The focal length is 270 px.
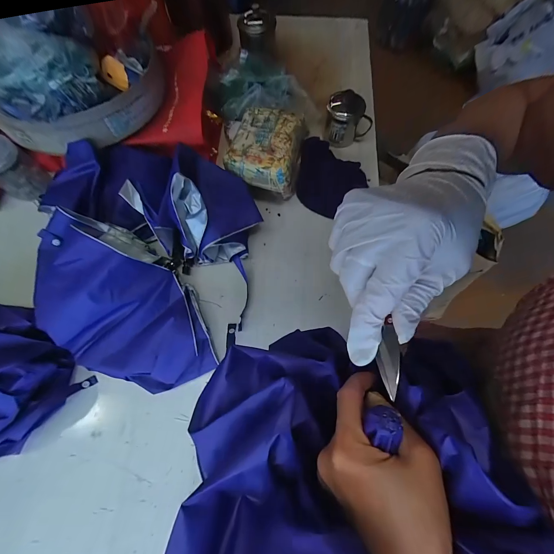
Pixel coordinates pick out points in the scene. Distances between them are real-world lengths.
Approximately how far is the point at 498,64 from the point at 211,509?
2.057 meters

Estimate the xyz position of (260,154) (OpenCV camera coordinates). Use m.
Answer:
(-0.028, -0.213, 0.464)

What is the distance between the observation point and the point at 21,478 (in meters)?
0.411

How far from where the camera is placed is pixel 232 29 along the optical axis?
28.06 inches

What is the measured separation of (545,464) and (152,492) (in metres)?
0.482

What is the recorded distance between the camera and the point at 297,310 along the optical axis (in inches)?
19.70

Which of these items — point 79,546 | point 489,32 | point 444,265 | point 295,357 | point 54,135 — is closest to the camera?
point 444,265

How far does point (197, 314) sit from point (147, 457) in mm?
234

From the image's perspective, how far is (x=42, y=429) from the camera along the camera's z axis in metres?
0.427

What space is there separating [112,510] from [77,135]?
1.989 ft

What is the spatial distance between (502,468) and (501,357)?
7.7cm

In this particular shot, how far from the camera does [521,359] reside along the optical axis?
0.189 metres

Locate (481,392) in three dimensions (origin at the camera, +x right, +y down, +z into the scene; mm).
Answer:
(162, 92, 211)

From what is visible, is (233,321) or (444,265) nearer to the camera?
(444,265)

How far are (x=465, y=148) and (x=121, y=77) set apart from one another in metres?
0.561

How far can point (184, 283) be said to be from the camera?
19.66 inches

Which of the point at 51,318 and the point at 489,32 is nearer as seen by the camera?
the point at 51,318

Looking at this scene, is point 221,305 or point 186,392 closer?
point 186,392

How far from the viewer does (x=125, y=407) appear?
1.443 feet

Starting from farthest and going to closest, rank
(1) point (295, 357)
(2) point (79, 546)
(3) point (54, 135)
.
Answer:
(3) point (54, 135), (2) point (79, 546), (1) point (295, 357)

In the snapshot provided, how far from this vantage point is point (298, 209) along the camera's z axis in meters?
0.561

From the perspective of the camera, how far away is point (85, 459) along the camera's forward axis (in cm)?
41.9

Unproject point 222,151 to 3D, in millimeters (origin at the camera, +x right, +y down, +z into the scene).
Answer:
(-141, -323, 687)
